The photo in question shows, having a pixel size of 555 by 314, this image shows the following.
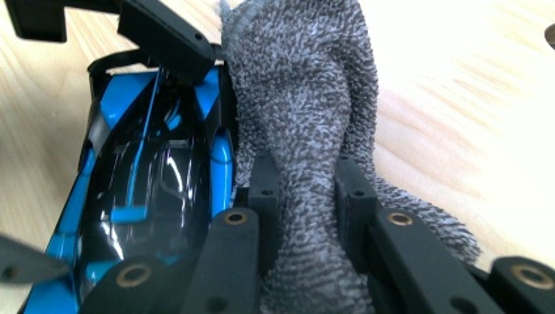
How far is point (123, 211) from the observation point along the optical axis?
0.09 m

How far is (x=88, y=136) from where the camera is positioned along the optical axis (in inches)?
4.68

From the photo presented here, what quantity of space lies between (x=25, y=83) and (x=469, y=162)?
10.16 inches

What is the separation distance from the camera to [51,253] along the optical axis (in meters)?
0.09

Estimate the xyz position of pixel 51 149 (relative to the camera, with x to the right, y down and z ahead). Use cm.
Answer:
(-11.8, -0.4, 14.8)

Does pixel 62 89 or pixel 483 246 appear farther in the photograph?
pixel 62 89

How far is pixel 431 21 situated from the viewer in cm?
19.7

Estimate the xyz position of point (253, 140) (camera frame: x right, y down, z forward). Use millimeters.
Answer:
(-8, -5, 98)

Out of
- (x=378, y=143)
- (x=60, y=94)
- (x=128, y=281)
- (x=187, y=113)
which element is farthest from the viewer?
(x=60, y=94)

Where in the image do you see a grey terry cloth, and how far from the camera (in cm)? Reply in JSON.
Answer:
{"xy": [308, 131], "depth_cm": 7.4}

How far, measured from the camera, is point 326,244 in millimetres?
67

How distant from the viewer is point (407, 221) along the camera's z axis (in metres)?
0.07

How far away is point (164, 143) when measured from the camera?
104mm

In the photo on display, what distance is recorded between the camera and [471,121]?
0.15m

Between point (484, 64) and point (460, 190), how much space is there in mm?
95

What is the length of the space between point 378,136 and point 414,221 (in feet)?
0.28

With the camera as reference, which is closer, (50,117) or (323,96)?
(323,96)

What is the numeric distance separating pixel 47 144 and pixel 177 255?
122mm
